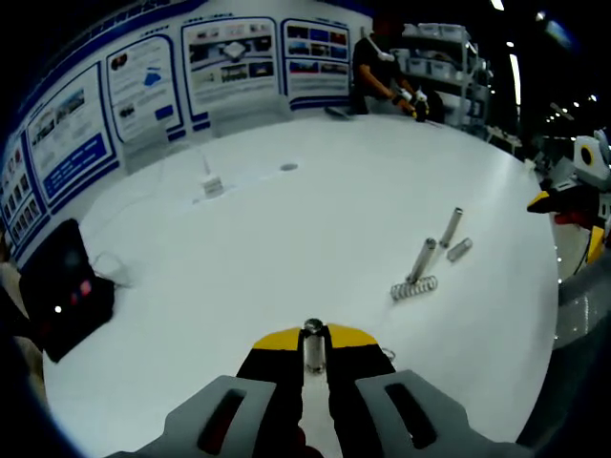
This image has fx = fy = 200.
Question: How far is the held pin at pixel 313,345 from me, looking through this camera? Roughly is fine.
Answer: Around 111 mm

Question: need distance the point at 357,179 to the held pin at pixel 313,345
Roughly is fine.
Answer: Around 330 mm

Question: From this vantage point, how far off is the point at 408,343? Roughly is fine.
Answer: Around 145 mm

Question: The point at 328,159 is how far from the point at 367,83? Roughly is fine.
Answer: Around 1111 mm

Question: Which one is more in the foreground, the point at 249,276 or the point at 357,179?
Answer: The point at 249,276

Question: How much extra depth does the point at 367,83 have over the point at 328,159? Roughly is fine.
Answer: Around 609 mm

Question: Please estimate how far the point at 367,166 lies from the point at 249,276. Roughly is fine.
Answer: Around 353 mm

